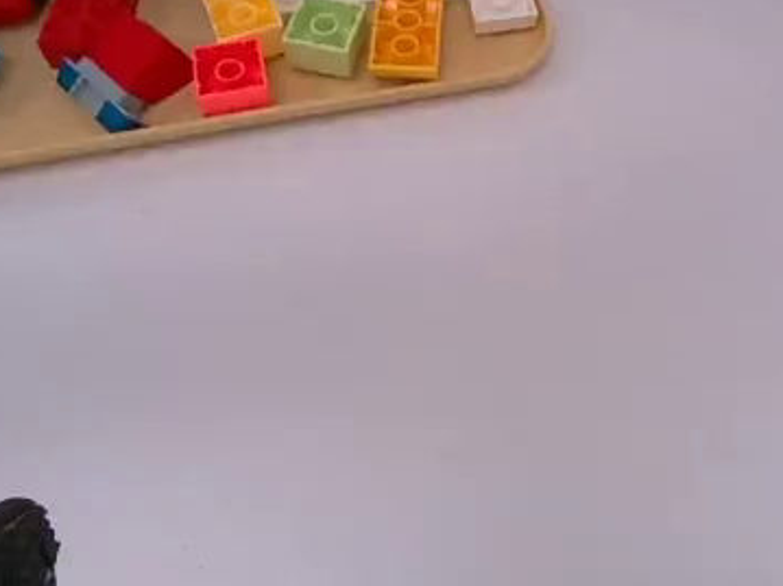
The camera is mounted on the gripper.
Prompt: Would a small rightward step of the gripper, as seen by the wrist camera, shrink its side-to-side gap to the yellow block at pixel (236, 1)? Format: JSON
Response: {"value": "no"}

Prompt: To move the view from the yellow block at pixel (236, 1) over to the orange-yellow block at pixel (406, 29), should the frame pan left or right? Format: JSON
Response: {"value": "right"}

